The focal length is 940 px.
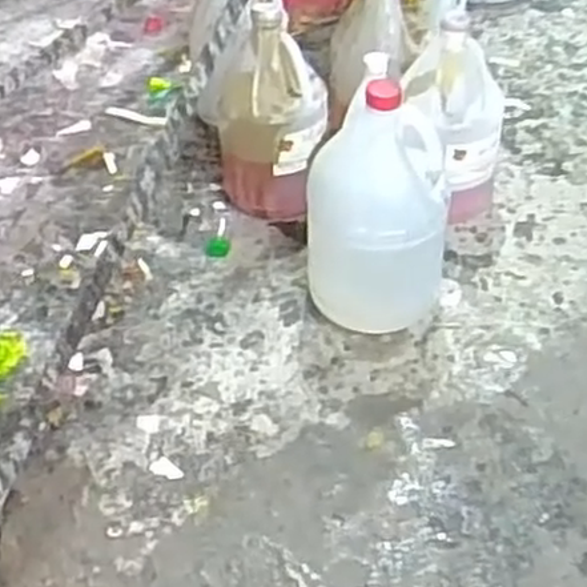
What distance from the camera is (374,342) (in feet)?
3.923

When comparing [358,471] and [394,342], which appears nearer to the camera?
[358,471]

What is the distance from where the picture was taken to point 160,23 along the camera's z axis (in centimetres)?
180.1

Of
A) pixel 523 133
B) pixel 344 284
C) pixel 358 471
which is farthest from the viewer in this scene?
pixel 523 133

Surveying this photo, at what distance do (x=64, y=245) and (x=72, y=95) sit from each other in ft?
1.384

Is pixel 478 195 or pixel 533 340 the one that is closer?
pixel 533 340

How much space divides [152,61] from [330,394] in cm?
86.0

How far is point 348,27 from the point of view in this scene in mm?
1404

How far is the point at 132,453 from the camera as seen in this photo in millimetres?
1093

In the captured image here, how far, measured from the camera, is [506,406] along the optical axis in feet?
3.670

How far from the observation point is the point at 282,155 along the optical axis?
129.8 cm

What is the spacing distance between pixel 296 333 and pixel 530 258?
350mm

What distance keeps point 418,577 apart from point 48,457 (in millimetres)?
436

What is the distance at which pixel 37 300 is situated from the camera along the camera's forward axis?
4.172 feet

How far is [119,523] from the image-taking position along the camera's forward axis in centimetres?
102.6

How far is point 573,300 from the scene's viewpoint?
48.46 inches

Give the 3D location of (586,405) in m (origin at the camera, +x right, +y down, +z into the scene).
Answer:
(0.345, 0.131, 1.117)

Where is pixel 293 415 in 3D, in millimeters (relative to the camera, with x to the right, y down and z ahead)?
(0, 143, 1116)

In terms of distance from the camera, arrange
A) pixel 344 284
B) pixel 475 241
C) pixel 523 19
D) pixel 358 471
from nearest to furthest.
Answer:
pixel 358 471 → pixel 344 284 → pixel 475 241 → pixel 523 19

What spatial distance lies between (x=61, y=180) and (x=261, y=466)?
0.632 meters

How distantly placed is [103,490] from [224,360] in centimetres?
22.3

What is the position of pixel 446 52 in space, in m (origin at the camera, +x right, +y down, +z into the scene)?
(0.202, -0.317, 1.226)
